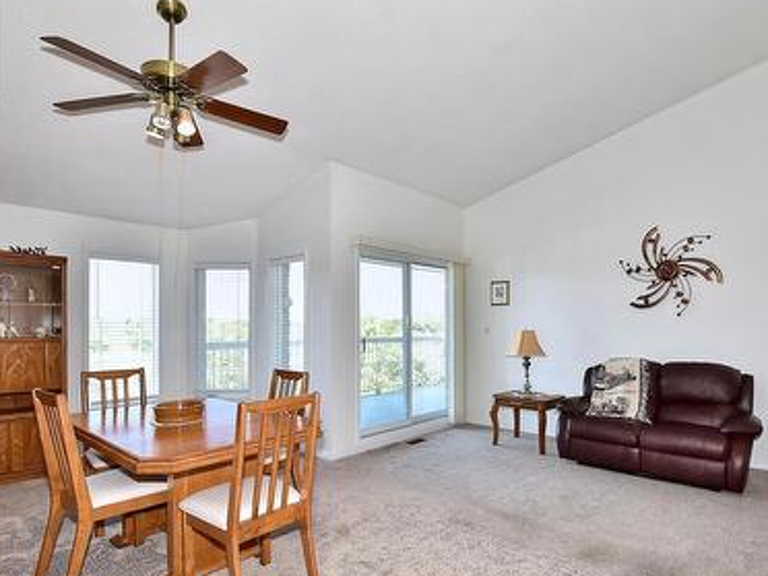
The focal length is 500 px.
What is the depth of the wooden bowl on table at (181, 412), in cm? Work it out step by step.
Edge pixels: (153, 414), (204, 409)
True span: about 28.2 cm
Apparent span = sqrt((204 - 153)^2 + (414 - 409)^2) = 51 px
Depth = focal length * true span / apparent span = 500 * 28.2 / 51 = 276.5 cm
